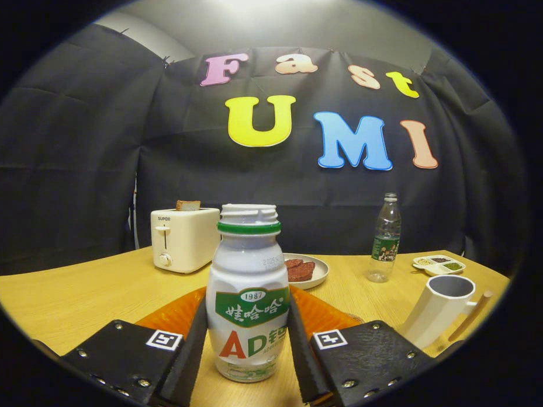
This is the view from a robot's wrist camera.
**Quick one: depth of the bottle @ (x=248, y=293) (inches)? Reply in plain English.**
Roughly 3.6 inches from the viewpoint.

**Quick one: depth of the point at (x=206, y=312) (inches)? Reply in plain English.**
Roughly 3.9 inches from the viewpoint.

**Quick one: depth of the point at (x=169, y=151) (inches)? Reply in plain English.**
Roughly 31.1 inches from the viewpoint.

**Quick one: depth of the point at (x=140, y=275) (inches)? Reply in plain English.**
Roughly 12.3 inches from the viewpoint.

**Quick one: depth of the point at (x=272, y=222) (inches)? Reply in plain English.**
Roughly 4.3 inches from the viewpoint.

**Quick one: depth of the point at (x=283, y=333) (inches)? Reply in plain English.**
Roughly 4.1 inches from the viewpoint.

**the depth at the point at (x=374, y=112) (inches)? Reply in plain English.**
Maybe 29.3 inches.

